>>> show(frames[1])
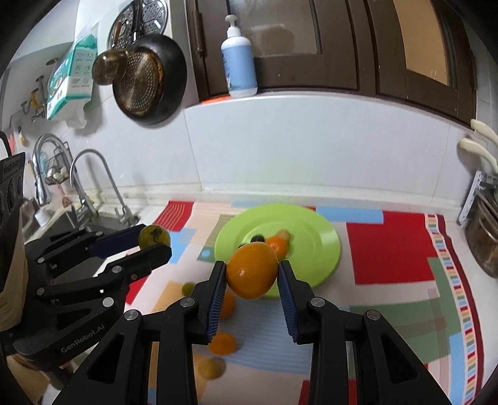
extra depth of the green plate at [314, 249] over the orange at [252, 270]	0.21 metres.
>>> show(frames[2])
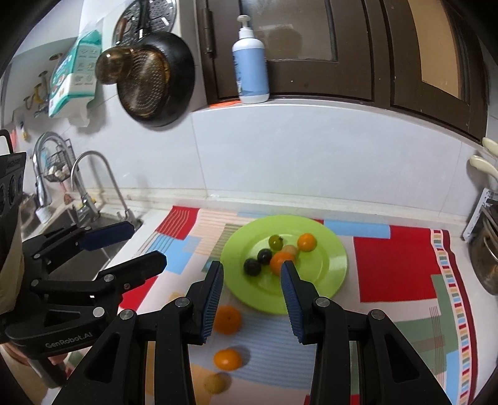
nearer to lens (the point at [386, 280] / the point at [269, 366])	The point at [269, 366].
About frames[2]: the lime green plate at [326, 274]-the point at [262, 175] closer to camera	The lime green plate at [326, 274].
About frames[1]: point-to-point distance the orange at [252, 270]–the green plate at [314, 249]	0.24 metres.
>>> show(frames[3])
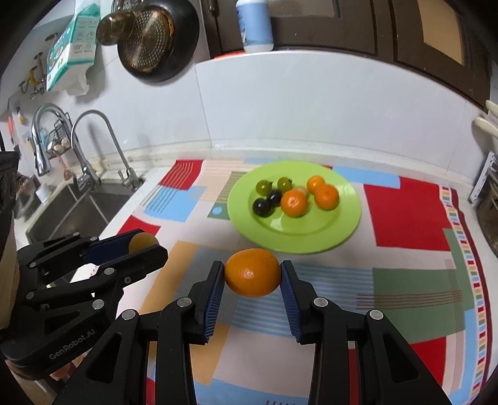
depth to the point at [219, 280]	0.10 metres.
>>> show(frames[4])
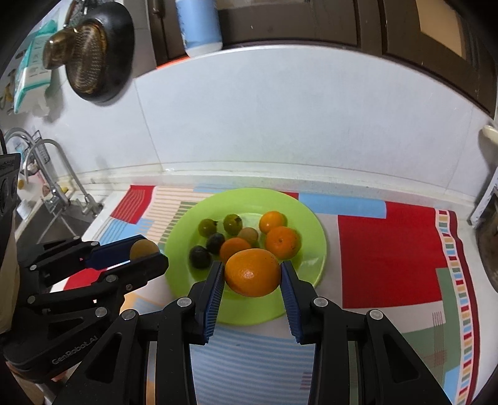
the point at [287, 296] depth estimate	0.09 metres.
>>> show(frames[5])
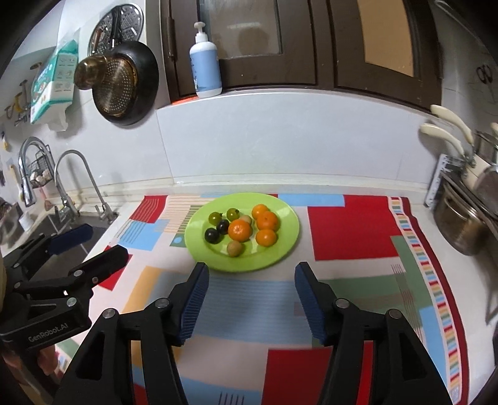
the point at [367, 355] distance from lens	0.16 metres.
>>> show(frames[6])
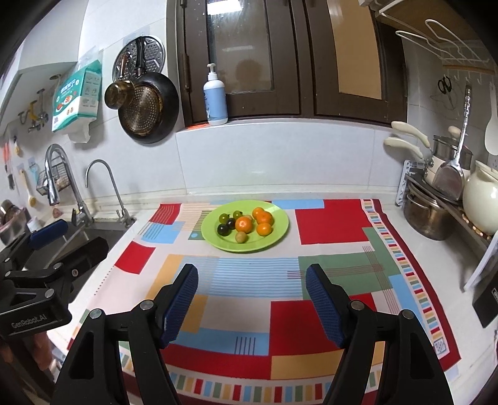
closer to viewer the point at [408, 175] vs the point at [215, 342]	The point at [215, 342].
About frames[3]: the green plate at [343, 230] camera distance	0.24 metres.
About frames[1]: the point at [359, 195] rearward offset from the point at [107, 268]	0.27 metres.
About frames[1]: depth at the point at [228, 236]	0.35 metres.
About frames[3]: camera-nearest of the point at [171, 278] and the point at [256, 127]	The point at [171, 278].
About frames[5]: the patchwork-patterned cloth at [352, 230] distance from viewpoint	0.34 metres.
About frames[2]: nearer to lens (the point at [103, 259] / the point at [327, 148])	The point at [327, 148].
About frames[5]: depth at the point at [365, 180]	0.40 metres.
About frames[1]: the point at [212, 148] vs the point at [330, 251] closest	The point at [330, 251].
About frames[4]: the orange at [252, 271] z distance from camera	0.10 metres.
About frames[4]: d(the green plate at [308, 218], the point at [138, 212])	0.32 metres.
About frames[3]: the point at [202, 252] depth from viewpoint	0.27 metres.
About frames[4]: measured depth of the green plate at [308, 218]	0.26 metres.
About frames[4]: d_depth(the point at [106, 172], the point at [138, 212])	0.06 metres.
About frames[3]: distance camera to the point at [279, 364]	0.15 metres.
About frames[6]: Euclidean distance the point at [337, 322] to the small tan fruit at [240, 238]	0.36 metres.
